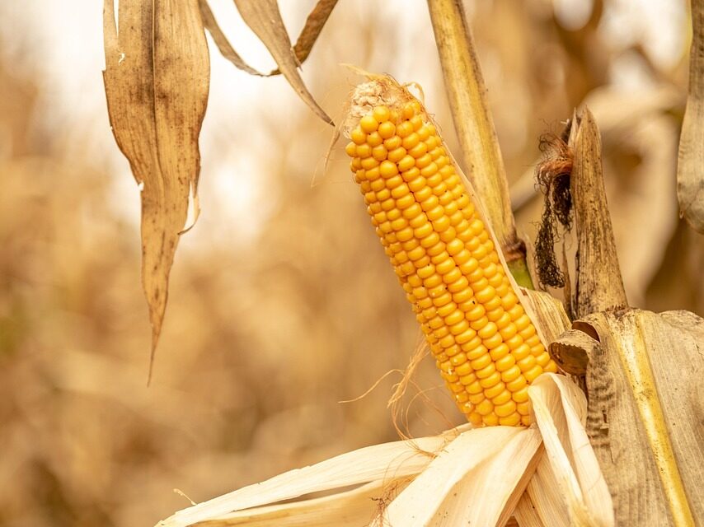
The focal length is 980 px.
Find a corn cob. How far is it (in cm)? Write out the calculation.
Pixel: (444, 255)
Edge pixels: (365, 82), (518, 423)
Span in the image = sqrt((518 - 365)^2 + (423 - 82)^2) = 374 px
Actual span ≈ 17.5 cm
Depth = focal length * actual span / span in the image = 980 * 17.5 / 374 = 45.9 cm
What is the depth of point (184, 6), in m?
0.470
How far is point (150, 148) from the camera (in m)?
0.462
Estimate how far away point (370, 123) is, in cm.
43.7
